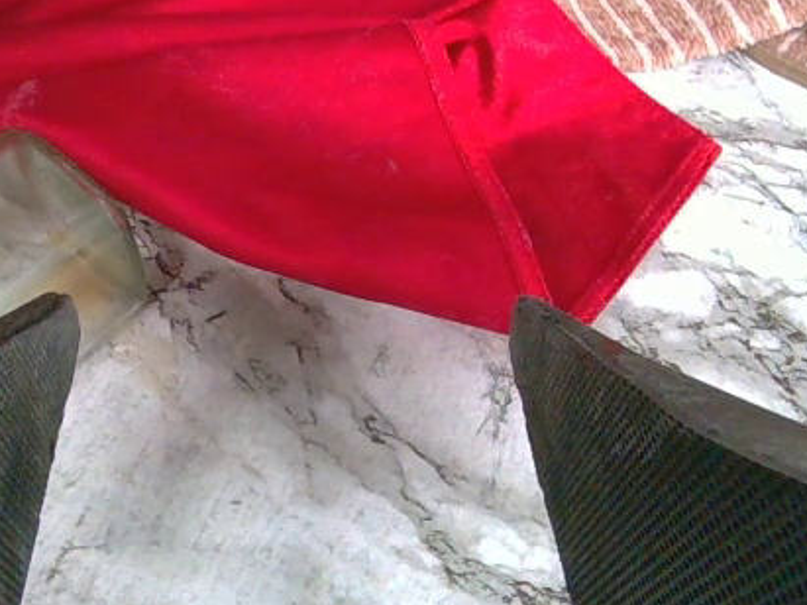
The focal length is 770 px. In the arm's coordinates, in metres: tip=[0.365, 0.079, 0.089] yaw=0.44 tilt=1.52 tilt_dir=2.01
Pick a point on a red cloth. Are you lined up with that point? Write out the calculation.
Red cloth: pixel (262, 40)
Going straight down, the gripper lands at: (265, 462)
Error right in the image ≈ -0.005 m
Error up in the image ≈ 0.115 m
Image right, in the arm's axes = (cos(yaw), sin(yaw)) = (cos(0.44), sin(0.44)) = (0.905, 0.426)
Image up, in the arm's axes = (-sin(yaw), cos(yaw)) = (-0.426, 0.905)
Move = error right × image right + error up × image up = -0.005 × (0.905, 0.426) + 0.115 × (-0.426, 0.905) = (-0.054, 0.102) m
Target = tip + move = (0.365, 0.079) + (-0.054, 0.102) = (0.311, 0.181) m
Distance to move = √((-0.054)² + 0.102²) = 0.115 m
Lined up (within 0.02 m)? 0.115 ≥ 0.02, so no
